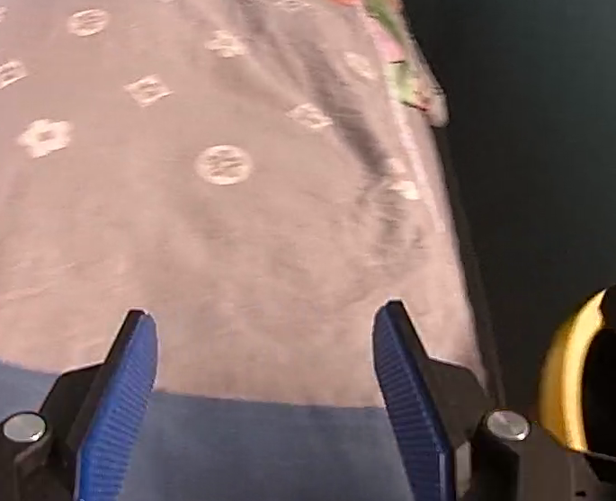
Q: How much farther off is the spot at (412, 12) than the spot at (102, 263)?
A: That's about 1319 millimeters.
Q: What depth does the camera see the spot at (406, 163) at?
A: Somewhere near 512 millimeters.
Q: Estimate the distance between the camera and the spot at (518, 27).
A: It's about 1136 millimeters away.
